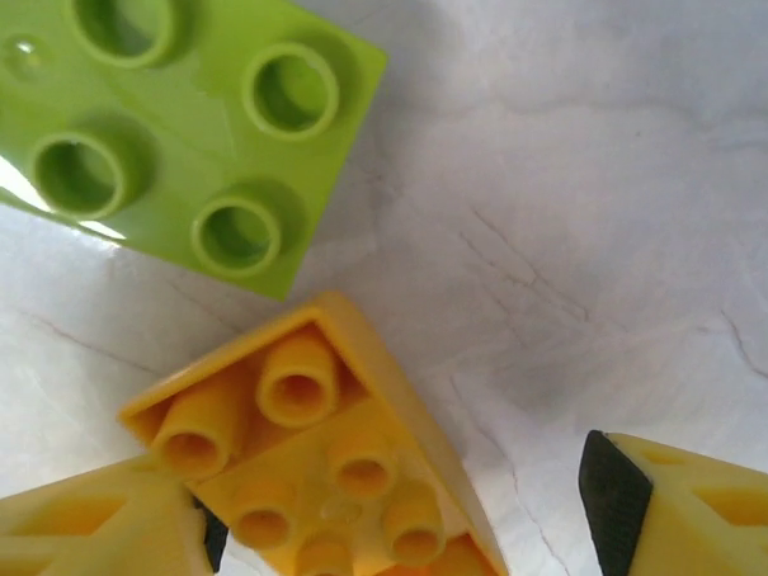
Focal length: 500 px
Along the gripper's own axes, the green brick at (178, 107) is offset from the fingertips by 2.4 centimetres left, 6.5 centimetres up and 1.5 centimetres back.
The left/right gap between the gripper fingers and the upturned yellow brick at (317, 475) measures 1.3 centimetres left.
